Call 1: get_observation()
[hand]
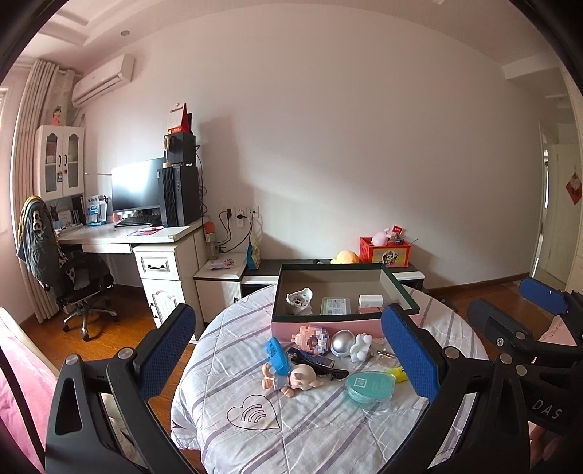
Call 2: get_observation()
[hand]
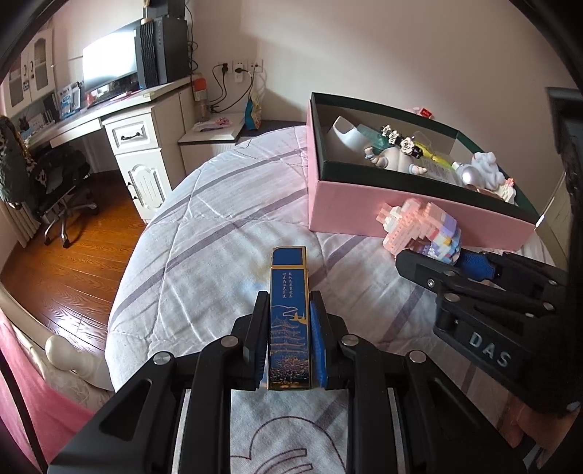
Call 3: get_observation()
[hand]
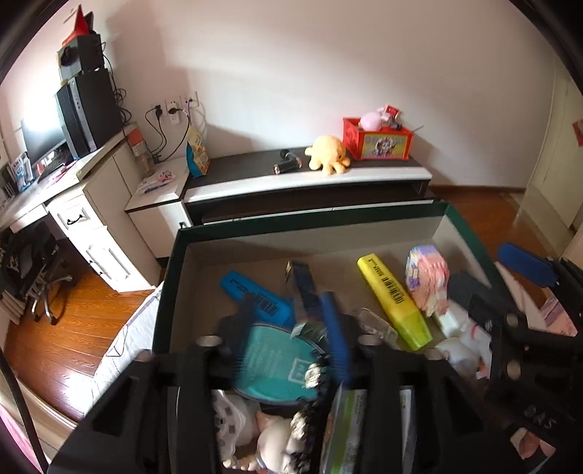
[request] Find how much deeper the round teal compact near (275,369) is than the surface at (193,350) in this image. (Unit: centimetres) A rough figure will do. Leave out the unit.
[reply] 5
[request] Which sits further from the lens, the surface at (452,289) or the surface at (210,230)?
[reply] surface at (210,230)
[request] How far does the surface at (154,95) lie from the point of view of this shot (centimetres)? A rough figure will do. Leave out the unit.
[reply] 79
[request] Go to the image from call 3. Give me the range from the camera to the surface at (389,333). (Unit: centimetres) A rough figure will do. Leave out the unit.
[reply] 14
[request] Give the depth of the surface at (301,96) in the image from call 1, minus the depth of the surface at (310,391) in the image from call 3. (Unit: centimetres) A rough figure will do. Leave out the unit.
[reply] 124
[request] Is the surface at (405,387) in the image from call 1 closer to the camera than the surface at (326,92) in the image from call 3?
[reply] Yes
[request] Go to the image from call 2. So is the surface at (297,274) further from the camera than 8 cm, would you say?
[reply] Yes
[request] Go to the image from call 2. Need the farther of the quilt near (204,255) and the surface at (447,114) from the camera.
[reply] surface at (447,114)
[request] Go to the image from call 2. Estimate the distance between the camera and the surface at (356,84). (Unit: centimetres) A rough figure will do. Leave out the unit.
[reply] 101
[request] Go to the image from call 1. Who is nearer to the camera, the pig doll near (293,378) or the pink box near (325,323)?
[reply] pig doll
